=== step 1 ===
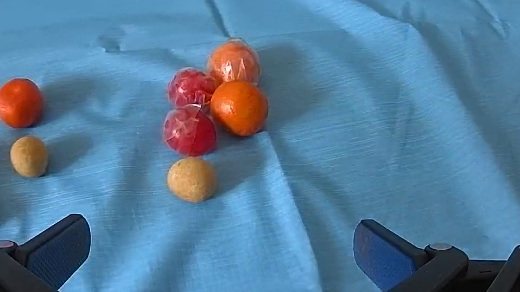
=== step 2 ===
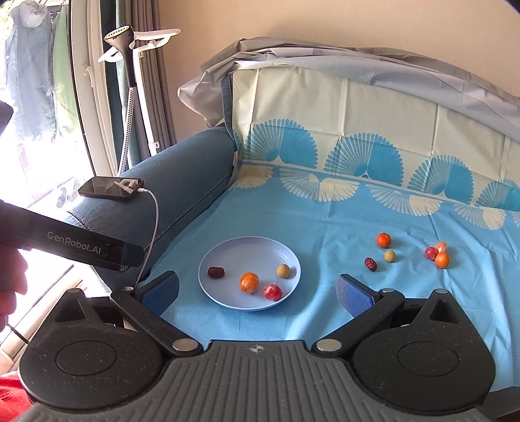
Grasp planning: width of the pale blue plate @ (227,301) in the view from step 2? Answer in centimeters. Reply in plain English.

Roughly 19.6 centimeters.

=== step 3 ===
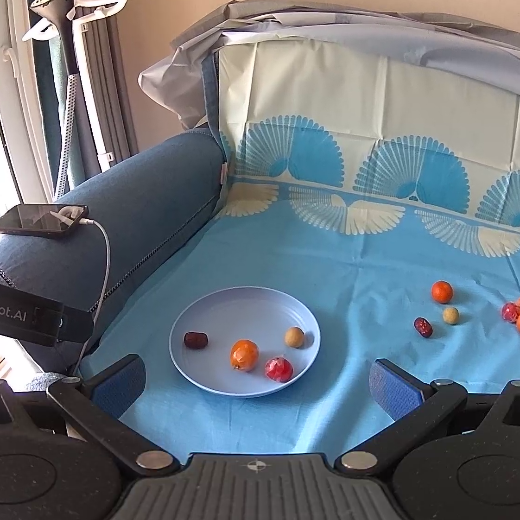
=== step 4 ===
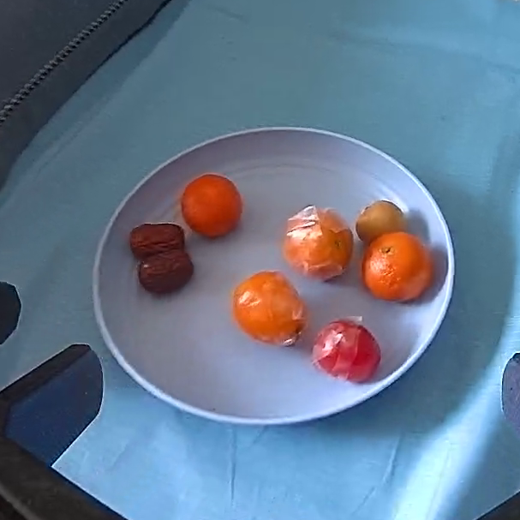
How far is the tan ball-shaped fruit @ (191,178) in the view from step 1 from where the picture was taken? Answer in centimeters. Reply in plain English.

It's 22.1 centimeters away.

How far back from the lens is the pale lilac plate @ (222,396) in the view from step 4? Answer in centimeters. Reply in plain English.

The pale lilac plate @ (222,396) in the view from step 4 sits about 30.8 centimeters away.

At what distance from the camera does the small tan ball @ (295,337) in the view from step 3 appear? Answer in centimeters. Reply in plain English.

44.1 centimeters or so.

